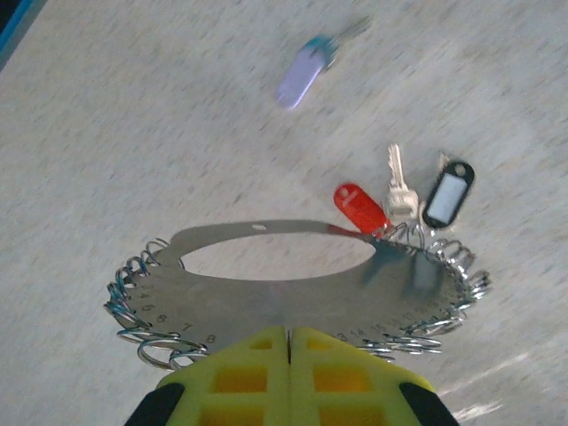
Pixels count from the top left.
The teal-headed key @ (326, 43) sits 253 mm from the camera.
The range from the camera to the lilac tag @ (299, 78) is 263 mm.
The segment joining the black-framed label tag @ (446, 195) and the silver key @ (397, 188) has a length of 33 mm.
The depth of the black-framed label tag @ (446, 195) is 235 mm.
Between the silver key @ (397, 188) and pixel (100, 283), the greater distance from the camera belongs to pixel (100, 283).
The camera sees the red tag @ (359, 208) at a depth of 253 mm.
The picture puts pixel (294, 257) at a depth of 278 mm.
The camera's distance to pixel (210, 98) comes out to 291 mm.
